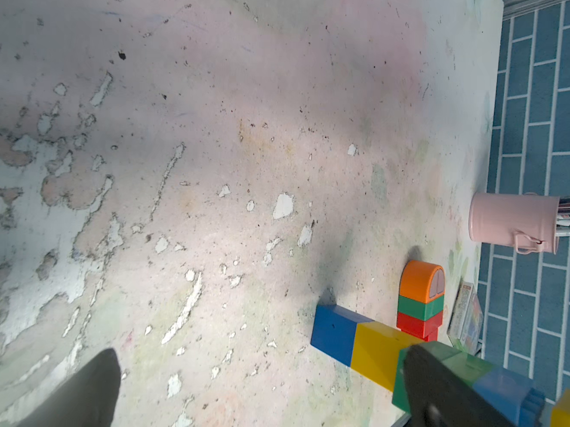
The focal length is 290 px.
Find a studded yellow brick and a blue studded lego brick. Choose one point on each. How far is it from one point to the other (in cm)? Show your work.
Studded yellow brick: at (380, 342), depth ≈ 20.8 cm
Blue studded lego brick: at (335, 320), depth ≈ 23.6 cm
Gap in the image plane ≈ 2.6 cm
Depth gap = 23.6 − 20.8 = 2.8 cm
Total distance = √(gap in the image plane² + depth gap²) = √(2.6² + 2.8²) = 3.8 cm
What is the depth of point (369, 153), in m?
0.294
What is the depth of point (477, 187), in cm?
58.1
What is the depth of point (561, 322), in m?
0.583
